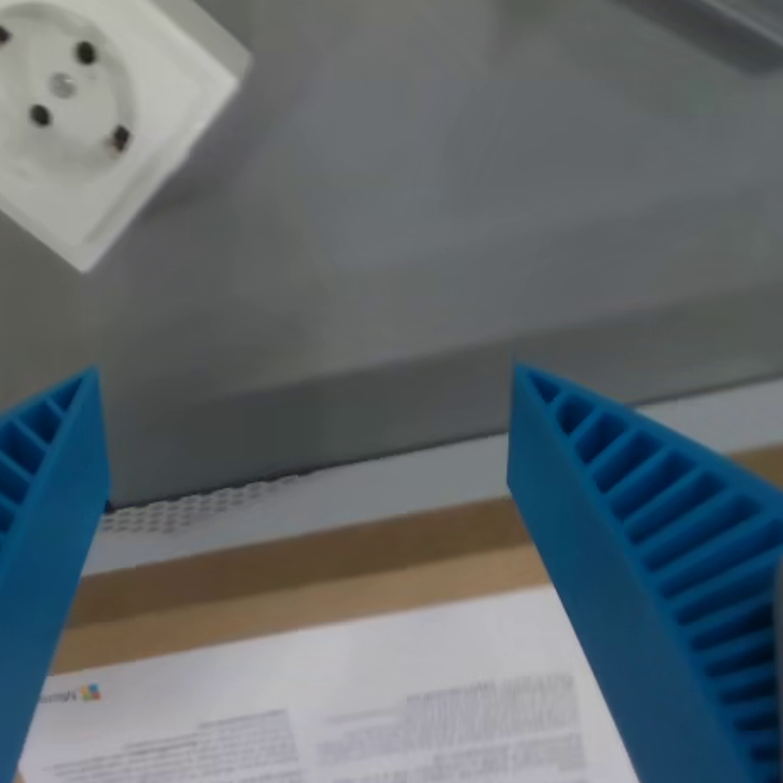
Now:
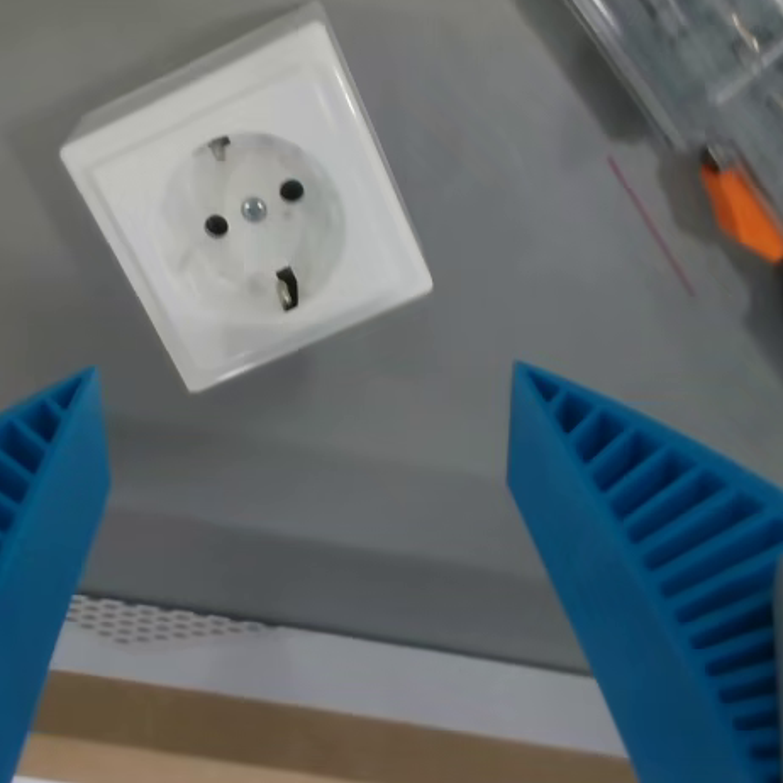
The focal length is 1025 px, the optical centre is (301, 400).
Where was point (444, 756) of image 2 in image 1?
[480, 519]
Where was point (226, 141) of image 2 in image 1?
[2, 31]
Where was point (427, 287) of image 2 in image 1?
[233, 83]
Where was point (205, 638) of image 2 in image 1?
[245, 503]
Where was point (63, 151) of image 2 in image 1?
out of view
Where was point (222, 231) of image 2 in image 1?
[47, 118]
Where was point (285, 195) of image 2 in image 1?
[83, 60]
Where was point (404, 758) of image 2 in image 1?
[441, 533]
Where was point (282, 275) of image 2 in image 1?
[116, 134]
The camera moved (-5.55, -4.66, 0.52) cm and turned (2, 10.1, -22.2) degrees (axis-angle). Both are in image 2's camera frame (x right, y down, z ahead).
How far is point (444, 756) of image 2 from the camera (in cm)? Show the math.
In image 1: (480, 519)
Lens distortion: small
Without the rotation = (480, 519) rotated by (-2, -10.1, 22.2) degrees = (238, 577)
Shift in x = 238 - 444 = -206 px
Pixels from centre = 238 - 301 = -63 px
Depth = (focal length * move right - pixels from centre * move ahead) / shift = (1025 * (-5.55) - (-63) * 0.52) / (-206) = (-5688.75 - (-32.76)) / (-206) = -5655.99 / (-206) = 27.5 cm
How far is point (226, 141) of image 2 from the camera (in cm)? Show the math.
In image 1: (2, 31)
Lens distortion: small
Without the rotation = (2, 31) rotated by (-2, -10.1, 22.2) degrees = (-29, -73)
Shift in x = -29 - 226 = -255 px
Pixels from centre = -29 - 301 = -330 px
Depth = (focal length * move right - pixels from centre * move ahead) / shift = (1025 * (-5.55) - (-330) * 0.52) / (-255) = (-5688.75 - (-171.6)) / (-255) = -5517.15 / (-255) = 21.6 cm
